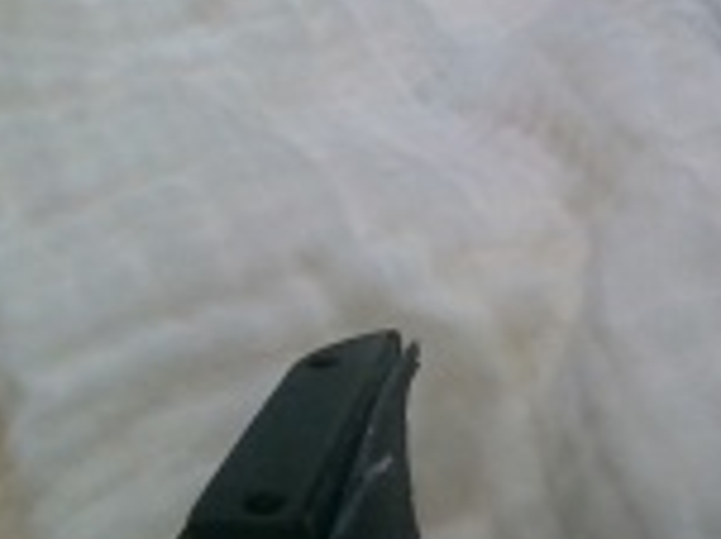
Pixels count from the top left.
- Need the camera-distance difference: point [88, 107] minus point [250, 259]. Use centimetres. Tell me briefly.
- The gap is 2.3 centimeters.
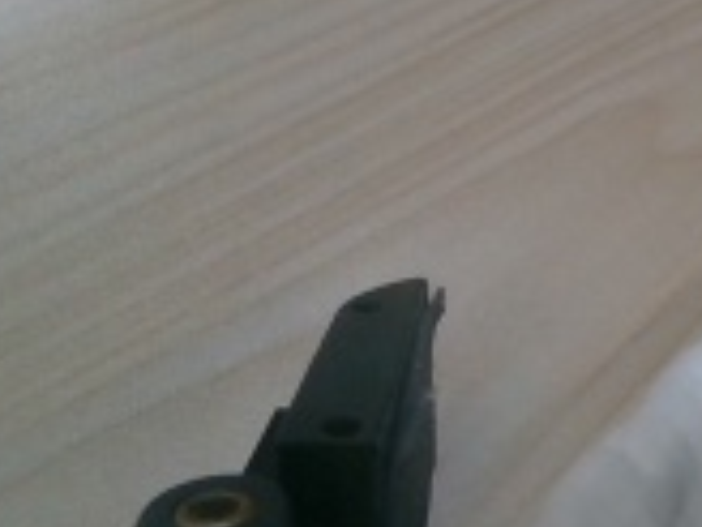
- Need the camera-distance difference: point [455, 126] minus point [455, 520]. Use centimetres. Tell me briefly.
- The gap is 4.2 centimeters.
